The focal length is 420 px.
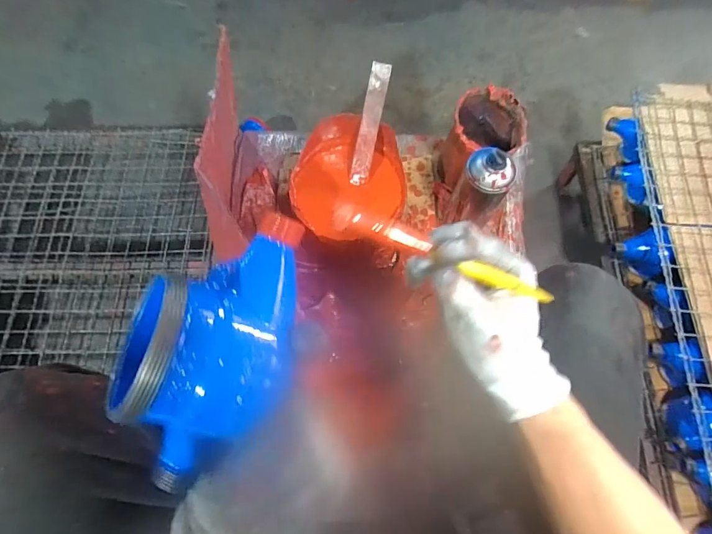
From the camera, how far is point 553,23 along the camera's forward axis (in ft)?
3.72

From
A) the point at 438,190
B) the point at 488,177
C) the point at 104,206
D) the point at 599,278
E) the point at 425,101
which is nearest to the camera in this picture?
the point at 599,278

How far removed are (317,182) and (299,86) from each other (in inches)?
22.49

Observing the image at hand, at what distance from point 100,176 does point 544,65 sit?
108.7 cm

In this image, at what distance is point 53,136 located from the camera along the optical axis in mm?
820

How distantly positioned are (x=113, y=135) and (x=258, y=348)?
79.9 cm

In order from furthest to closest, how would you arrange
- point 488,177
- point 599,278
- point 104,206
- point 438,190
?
point 104,206 > point 438,190 > point 488,177 > point 599,278

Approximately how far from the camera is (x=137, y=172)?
80.6 cm

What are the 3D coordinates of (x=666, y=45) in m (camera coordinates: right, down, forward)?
(0.766, -0.548, 1.039)

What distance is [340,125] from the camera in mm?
575

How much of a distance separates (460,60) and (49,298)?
1.05 m

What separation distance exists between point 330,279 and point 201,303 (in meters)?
0.45

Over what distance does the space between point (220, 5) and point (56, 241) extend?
0.76 m

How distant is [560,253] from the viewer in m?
0.88

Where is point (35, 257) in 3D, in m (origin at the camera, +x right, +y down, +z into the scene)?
(-0.577, -0.016, 0.758)

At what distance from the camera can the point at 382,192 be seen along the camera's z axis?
0.58 metres

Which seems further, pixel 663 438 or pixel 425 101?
pixel 425 101

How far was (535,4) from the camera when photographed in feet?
3.73

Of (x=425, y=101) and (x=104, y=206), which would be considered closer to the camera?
(x=104, y=206)

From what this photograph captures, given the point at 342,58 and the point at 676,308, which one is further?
the point at 342,58

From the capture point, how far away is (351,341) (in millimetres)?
673

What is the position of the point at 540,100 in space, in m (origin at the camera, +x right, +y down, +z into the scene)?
(0.450, -0.406, 1.028)

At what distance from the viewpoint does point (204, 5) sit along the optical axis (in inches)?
44.00
